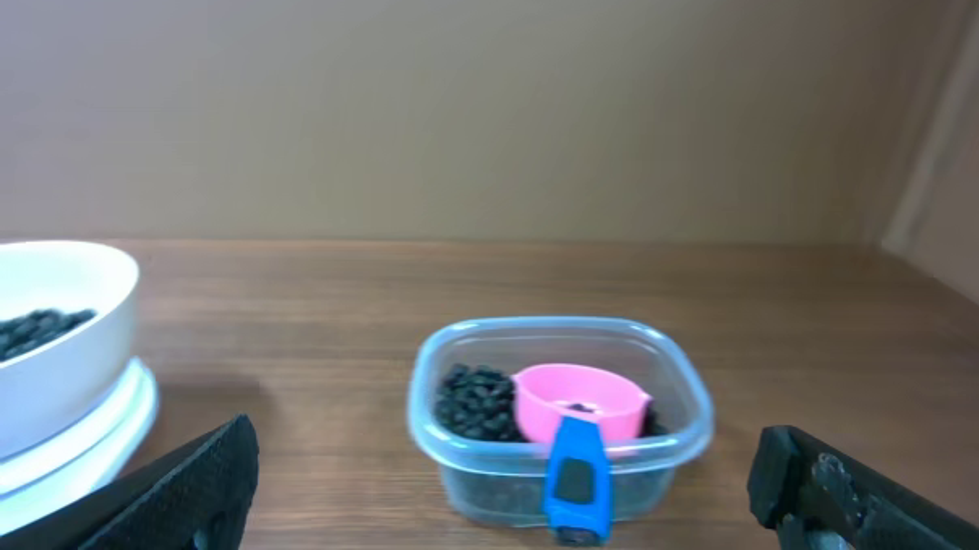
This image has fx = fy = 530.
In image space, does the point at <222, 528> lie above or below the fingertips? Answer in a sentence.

In the frame, the point at <222, 528> is below the fingertips.

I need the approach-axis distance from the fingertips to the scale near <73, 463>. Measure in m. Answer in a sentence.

The remaining forward travel before the fingers are even with the scale near <73, 463> is 0.136 m.

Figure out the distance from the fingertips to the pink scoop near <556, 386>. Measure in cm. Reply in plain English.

Straight-line range from the fingertips to the pink scoop near <556, 386>: 24.2 cm.

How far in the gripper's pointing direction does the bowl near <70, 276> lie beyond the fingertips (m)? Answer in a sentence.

The approach depth from the fingertips to the bowl near <70, 276> is about 0.238 m.

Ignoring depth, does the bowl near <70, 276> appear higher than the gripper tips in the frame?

Yes.

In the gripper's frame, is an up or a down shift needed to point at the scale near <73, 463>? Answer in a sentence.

For pointing at the scale near <73, 463>, the required vertical shift in the end effector's frame is down.

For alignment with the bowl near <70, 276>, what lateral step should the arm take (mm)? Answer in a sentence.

Lining my fingers up with the bowl near <70, 276> takes a sideways move of 299 mm left.

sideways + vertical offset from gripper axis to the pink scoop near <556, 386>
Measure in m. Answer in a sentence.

Aligning the claw with the pink scoop near <556, 386> in gripper coordinates takes 0.026 m right and 0.141 m down.

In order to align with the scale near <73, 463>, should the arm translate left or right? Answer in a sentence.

Measured against the claw, the scale near <73, 463> lies left.

